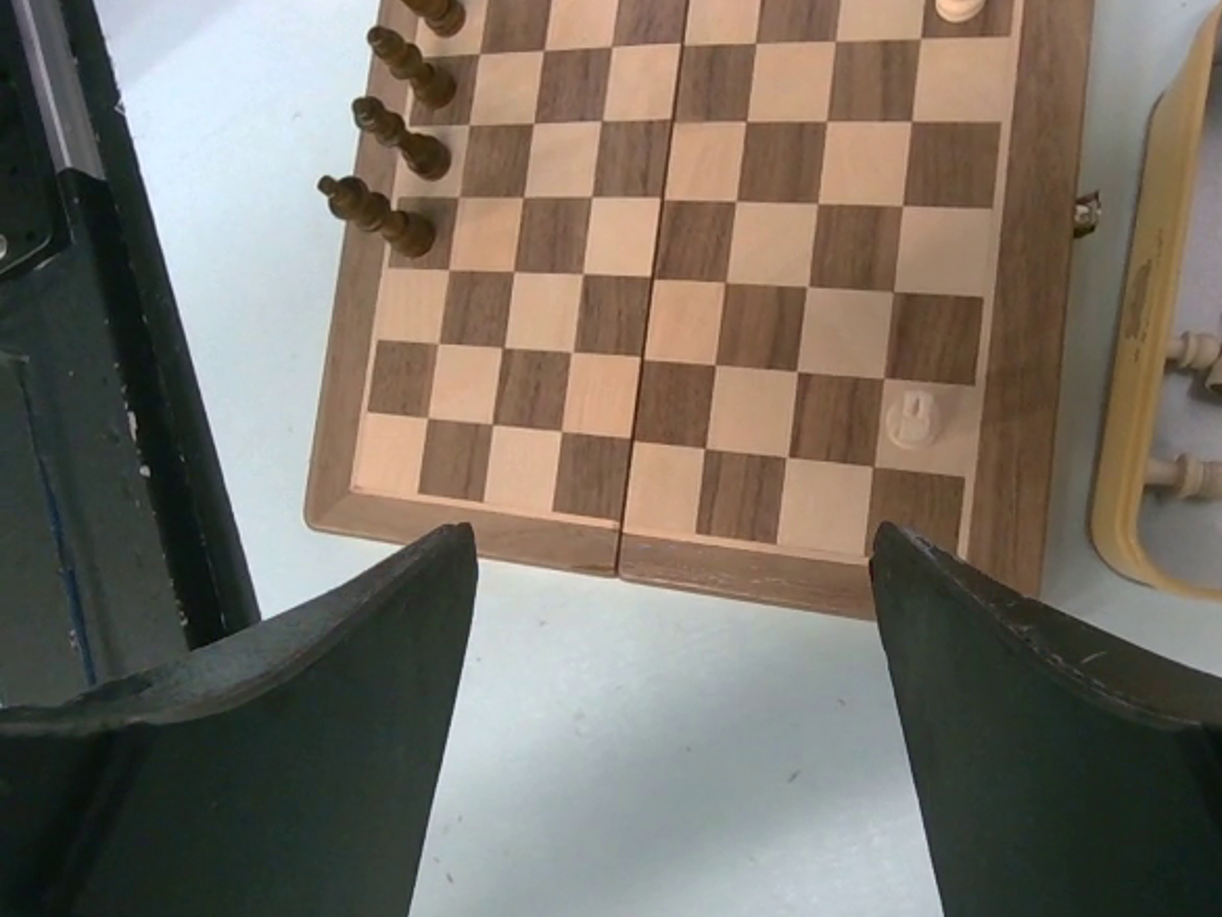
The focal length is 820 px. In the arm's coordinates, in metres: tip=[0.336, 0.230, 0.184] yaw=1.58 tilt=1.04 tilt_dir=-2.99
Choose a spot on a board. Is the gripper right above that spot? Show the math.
Board: at (755, 199)
Going straight down, the gripper lands at: (776, 550)
Gap right in the picture: about -0.004 m
Gap up in the picture: about 0.126 m
Picture right, in the arm's axes = (cos(yaw), sin(yaw)) = (cos(1.58), sin(1.58)) = (-0.009, 1.000)
Picture up, in the arm's axes = (-sin(yaw), cos(yaw)) = (-1.000, -0.009)
Move = gap right * picture right + gap up * picture up = -0.004 * (-0.009, 1.000) + 0.126 * (-1.000, -0.009) = (-0.126, -0.005) m
Target = tip + move = (0.336, 0.230) + (-0.126, -0.005) = (0.210, 0.225) m
Distance to move = sqrt((-0.126)^2 + (-0.005)^2) = 0.126 m
Lined up (within 0.02 m)? 0.126 >= 0.02, so no
